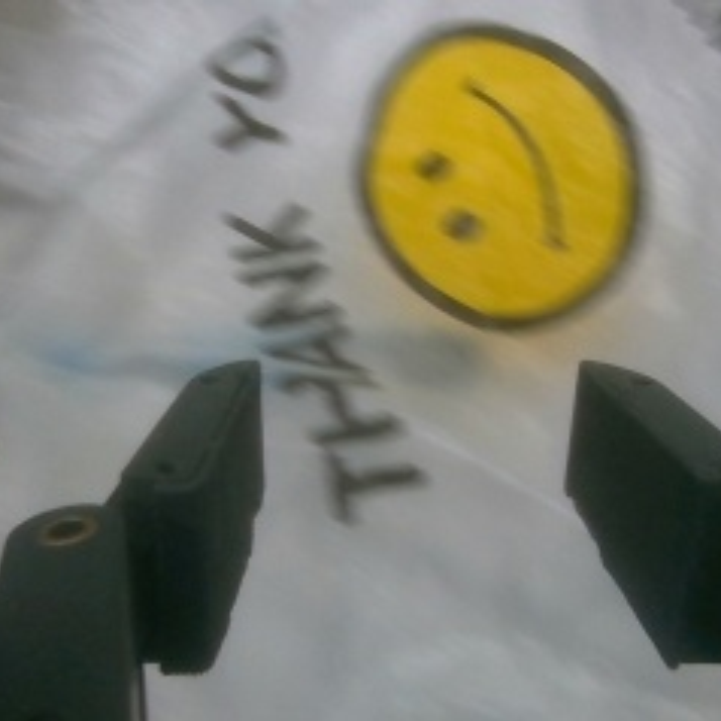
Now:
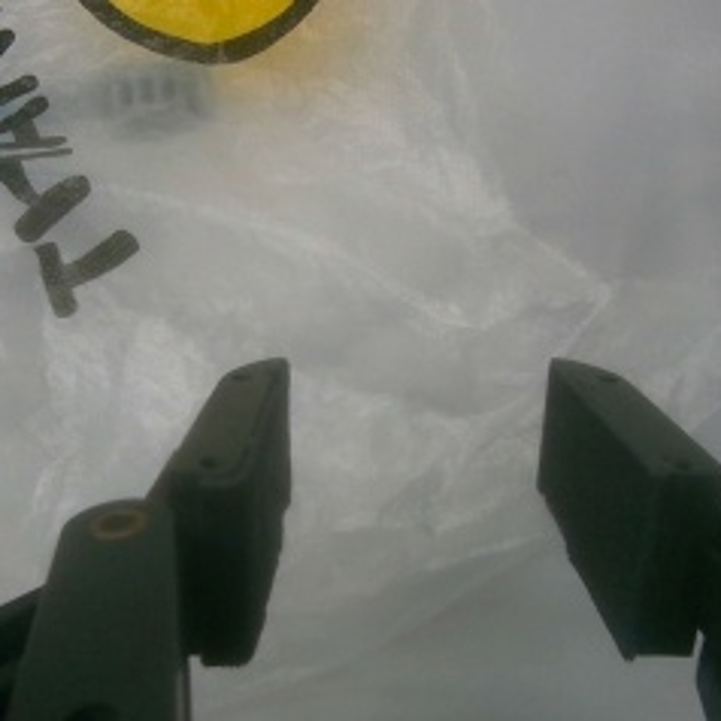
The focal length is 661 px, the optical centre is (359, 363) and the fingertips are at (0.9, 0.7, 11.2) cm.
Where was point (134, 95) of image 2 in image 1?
[419, 344]
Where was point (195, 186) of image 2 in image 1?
[470, 436]
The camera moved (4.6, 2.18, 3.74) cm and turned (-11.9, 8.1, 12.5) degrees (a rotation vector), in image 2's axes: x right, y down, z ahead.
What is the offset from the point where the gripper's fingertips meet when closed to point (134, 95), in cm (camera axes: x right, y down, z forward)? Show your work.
In image 1: (419, 344)
Lens distortion: small
Corrected for the turn = (419, 344) rotated by (11.9, -8.1, -12.5) degrees = (305, 202)
Shift in x = 305 − 134 = 171 px
Pixels from centre = 305 − 359 = -54 px
Depth = (focal length × move right − pixels from centre × move ahead) ÷ shift = (661 × 4.6 − (-54) × 3.74) ÷ 171 = (3040.6 − (-201.96)) ÷ 171 = 3242.56 ÷ 171 = 19.0 cm
Right of the camera = (x − centre x) × depth ÷ focal length = (134 − 359) × 19.0 ÷ 661 = -6.5 cm
Down from the camera = (y − centre y) × depth ÷ focal length = (95 − 363) × 19.0 ÷ 661 = -7.7 cm
Offset = (right, down, depth) − fingertips = (-6.5, -7.7, 19.0) − (0.9, 0.7, 11.2) = (-7.4, -8.4, 7.8) cm
Between the fingers? no
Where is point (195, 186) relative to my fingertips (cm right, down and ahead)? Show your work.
In image 1: (470, 436)
Lens distortion: small
Corrected for the turn = (470, 436) rotated by (11.9, -8.1, -12.5) degrees = (374, 284)
Shift in x = 374 − 195 = 179 px
Pixels from centre = 374 − 359 = 15 px
Depth = (focal length × move right − pixels from centre × move ahead) ÷ shift = (661 × 4.6 − 15 × 3.74) ÷ 179 = (3040.6 − 56.1) ÷ 179 = 2984.5 ÷ 179 = 16.7 cm
Right of the camera = (x − centre x) × depth ÷ focal length = (195 − 359) × 16.7 ÷ 661 = -4.1 cm
Down from the camera = (y − centre y) × depth ÷ focal length = (186 − 363) × 16.7 ÷ 661 = -4.5 cm
Offset = (right, down, depth) − fingertips = (-4.1, -4.5, 16.7) − (0.9, 0.7, 11.2) = (-5.0, -5.2, 5.5) cm
Between the fingers? no
